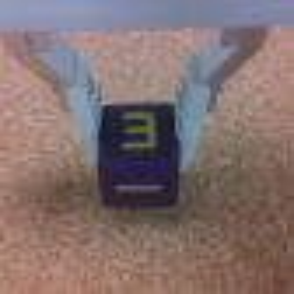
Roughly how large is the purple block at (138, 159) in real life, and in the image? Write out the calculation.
Actual size ≈ 4.7 cm
Edges: (138, 106), (138, 204)
Apparent size = 204 − 106 = 98 px
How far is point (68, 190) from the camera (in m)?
0.205
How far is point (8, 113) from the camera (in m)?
0.247
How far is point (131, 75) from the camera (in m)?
0.268
